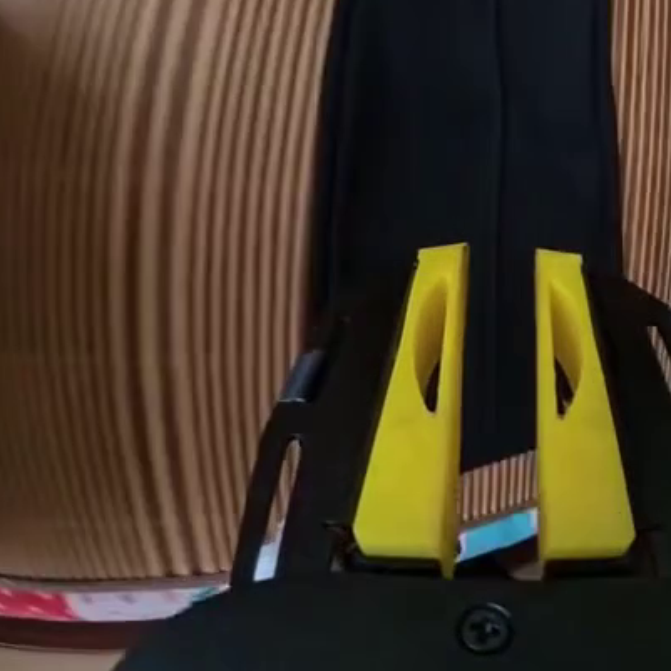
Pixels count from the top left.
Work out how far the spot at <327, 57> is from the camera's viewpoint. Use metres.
0.253
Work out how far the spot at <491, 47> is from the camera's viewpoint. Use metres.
0.265
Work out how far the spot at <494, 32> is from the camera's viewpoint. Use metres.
0.263
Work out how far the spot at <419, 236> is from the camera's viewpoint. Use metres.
0.289
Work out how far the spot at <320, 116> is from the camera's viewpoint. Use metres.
0.263
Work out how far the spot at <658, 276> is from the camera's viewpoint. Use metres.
0.353
